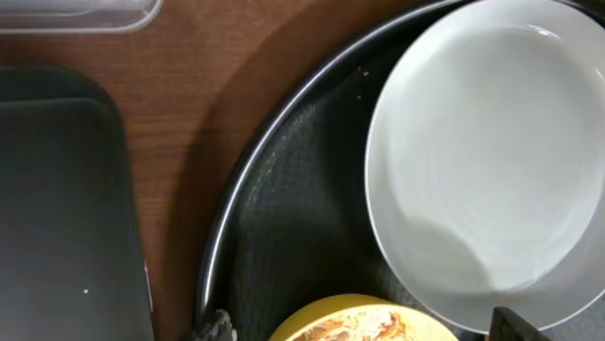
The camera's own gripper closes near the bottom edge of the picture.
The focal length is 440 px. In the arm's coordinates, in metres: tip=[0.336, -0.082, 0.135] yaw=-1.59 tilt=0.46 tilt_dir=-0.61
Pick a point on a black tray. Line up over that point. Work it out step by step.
Black tray: at (292, 250)
Going straight down, the gripper lands at: (289, 218)
Error right in the image ≈ 0.001 m
Error up in the image ≈ -0.017 m
Image right, in the arm's axes = (cos(yaw), sin(yaw)) = (cos(-1.59), sin(-1.59)) = (-0.019, -1.000)
Image up, in the arm's axes = (-sin(yaw), cos(yaw)) = (1.000, -0.019)
Move = error right × image right + error up × image up = 0.001 × (-0.019, -1.000) + (-0.017) × (1.000, -0.019) = (-0.017, -0.001) m
Goal = tip + move = (0.336, -0.082) + (-0.017, -0.001) = (0.319, -0.083) m
Distance to move = √((-0.017)² + (-0.001)²) = 0.017 m
Lined up before moving (within 0.02 m)? 0.017 < 0.02, so yes
